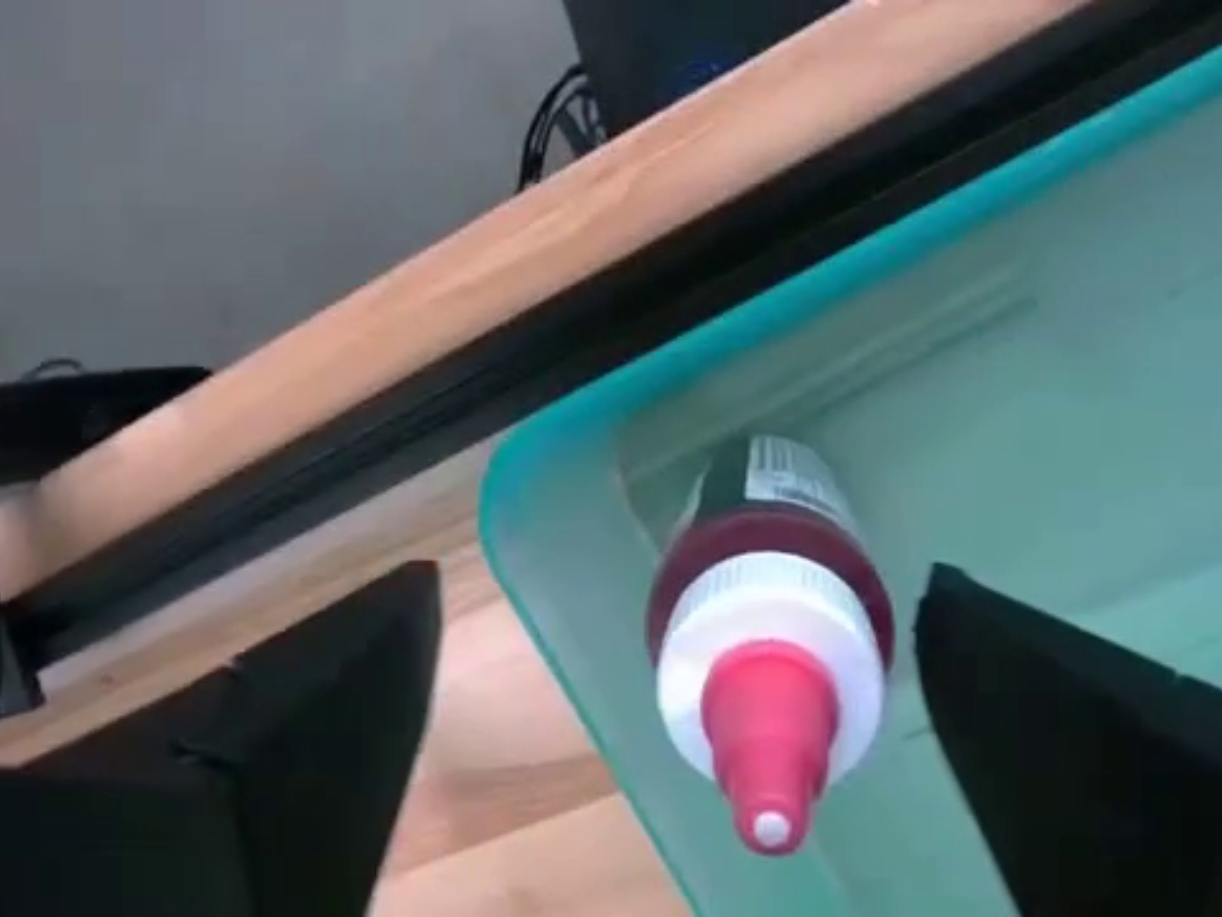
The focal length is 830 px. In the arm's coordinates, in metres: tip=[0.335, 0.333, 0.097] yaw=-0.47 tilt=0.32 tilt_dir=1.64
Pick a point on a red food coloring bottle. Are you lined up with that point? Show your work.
Red food coloring bottle: pixel (765, 632)
Where the gripper would land: (693, 608)
Error right in the picture: about 0.009 m
Error up in the picture: about 0.001 m
Picture right, in the arm's axes = (cos(yaw), sin(yaw)) = (cos(-0.47), sin(-0.47)) = (0.892, -0.453)
Picture up, in the arm's axes = (-sin(yaw), cos(yaw)) = (0.453, 0.892)
Move = error right * picture right + error up * picture up = 0.009 * (0.892, -0.453) + 0.001 * (0.453, 0.892) = (0.008, -0.003) m
Goal = tip + move = (0.335, 0.333) + (0.008, -0.003) = (0.343, 0.330) m
Distance to move = sqrt(0.008^2 + (-0.003)^2) = 0.009 m
Lined up (within 0.02 m)? 0.009 < 0.02, so yes
